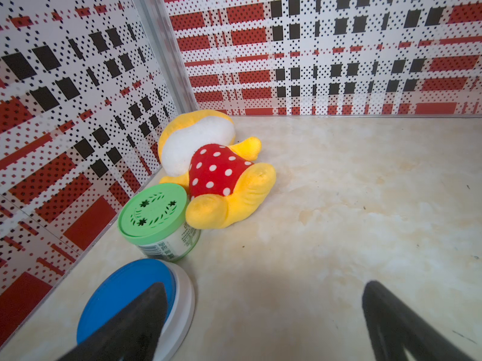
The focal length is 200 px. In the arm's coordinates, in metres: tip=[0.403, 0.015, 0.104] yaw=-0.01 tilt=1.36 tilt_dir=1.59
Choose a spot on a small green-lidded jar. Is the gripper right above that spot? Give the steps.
Small green-lidded jar: at (153, 226)
Going straight down, the gripper lands at: (278, 352)
Error right in the image ≈ -0.112 m
Error up in the image ≈ 0.082 m
Image right, in the arm's axes = (cos(yaw), sin(yaw)) = (cos(-0.01), sin(-0.01)) = (1.000, -0.010)
Image up, in the arm's axes = (-sin(yaw), cos(yaw)) = (0.010, 1.000)
Move = error right × image right + error up × image up = -0.112 × (1.000, -0.010) + 0.082 × (0.010, 1.000) = (-0.111, 0.083) m
New position = tip + move = (0.403, 0.015) + (-0.111, 0.083) = (0.292, 0.098) m
Distance to move = √((-0.111)² + 0.083²) = 0.139 m
Lined up (within 0.02 m)? 0.139 ≥ 0.02, so no
